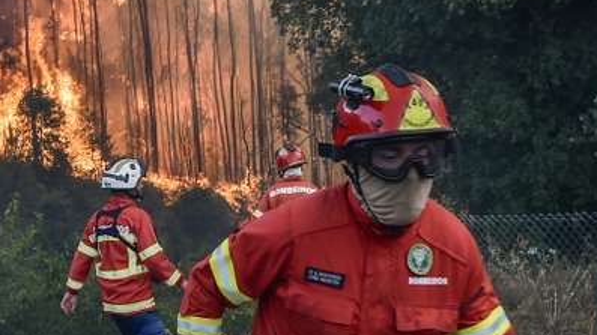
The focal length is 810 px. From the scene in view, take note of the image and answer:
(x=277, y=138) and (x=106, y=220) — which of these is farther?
(x=277, y=138)

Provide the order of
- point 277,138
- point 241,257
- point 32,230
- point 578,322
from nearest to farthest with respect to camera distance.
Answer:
point 241,257
point 578,322
point 32,230
point 277,138

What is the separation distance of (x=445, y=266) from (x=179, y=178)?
154 ft

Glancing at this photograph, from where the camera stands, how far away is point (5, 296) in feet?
42.7

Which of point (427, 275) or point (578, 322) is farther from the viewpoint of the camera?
point (578, 322)

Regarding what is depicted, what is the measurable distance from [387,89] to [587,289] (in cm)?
793

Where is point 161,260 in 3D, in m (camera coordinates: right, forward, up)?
(-1.12, 6.48, -0.76)

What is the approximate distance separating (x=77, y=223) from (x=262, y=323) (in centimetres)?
3200

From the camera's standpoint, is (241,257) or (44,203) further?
(44,203)

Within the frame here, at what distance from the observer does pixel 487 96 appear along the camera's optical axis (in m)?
16.7

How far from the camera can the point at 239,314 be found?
1438 centimetres

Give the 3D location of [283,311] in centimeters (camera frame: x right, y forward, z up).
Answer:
(-6, 283, -51)

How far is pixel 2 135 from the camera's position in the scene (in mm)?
40281

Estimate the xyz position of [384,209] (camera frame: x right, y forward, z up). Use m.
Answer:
(0.27, 2.72, -0.14)

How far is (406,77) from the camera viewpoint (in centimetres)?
291

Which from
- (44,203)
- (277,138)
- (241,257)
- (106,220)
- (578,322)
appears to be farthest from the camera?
(277,138)

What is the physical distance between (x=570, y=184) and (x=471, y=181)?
2.10 meters

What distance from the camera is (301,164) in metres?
9.76

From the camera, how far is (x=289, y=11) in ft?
68.7

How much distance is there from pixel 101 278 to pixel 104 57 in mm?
44725

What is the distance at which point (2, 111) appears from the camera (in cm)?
4248

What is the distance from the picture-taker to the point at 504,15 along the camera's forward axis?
1715 cm

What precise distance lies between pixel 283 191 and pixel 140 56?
44.1 m
